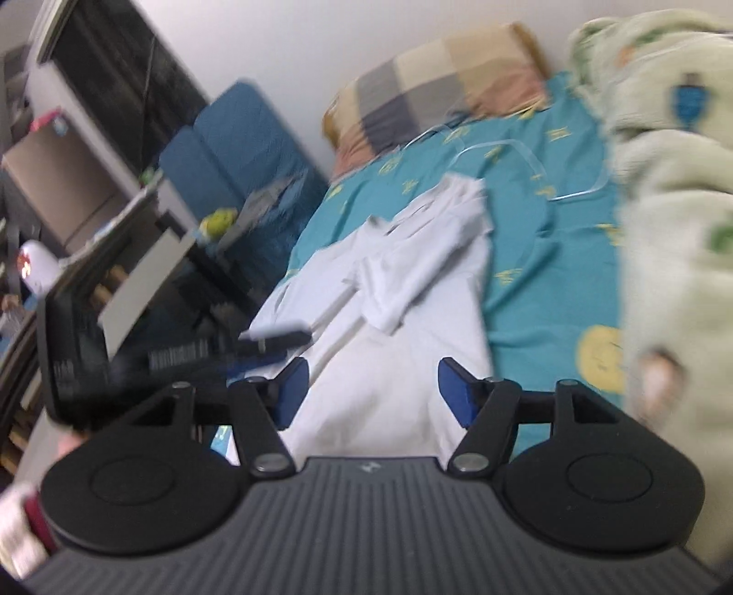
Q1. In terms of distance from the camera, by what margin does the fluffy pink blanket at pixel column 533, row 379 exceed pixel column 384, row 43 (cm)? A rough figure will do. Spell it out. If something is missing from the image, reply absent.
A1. absent

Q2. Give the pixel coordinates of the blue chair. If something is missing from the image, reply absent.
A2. column 238, row 156

